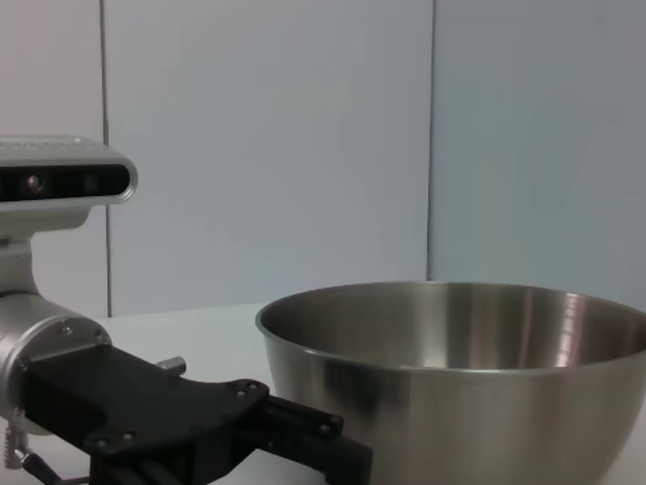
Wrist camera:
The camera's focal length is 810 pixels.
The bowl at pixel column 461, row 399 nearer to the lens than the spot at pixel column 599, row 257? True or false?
true
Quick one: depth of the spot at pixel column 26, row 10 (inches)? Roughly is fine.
around 31 in
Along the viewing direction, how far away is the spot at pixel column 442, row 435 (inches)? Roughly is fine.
around 14 in
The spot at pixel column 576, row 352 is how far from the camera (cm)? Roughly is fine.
around 49 cm
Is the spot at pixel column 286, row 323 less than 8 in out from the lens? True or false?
false
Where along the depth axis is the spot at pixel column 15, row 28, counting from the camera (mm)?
around 792 mm
